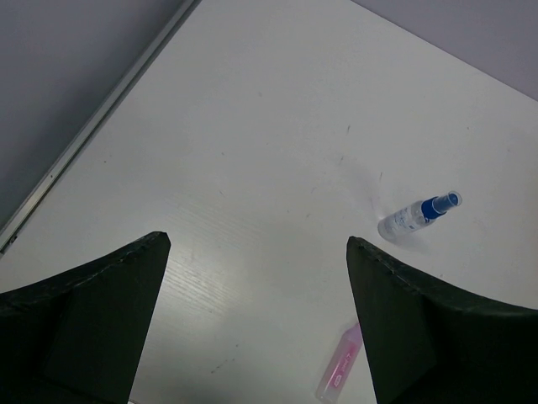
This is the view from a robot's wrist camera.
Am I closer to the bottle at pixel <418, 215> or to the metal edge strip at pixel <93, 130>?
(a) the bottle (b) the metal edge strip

(a)

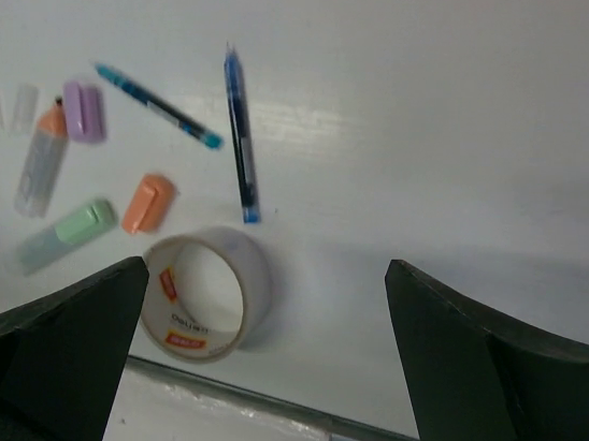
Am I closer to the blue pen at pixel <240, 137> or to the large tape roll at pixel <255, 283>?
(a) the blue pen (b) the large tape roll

(b)

